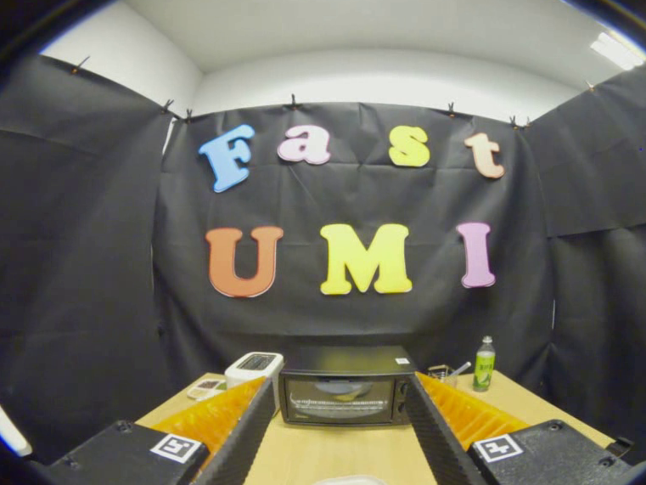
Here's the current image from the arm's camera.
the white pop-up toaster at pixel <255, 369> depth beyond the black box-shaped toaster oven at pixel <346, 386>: 101 mm
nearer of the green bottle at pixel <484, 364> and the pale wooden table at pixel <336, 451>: the pale wooden table
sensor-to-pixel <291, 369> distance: 566 mm
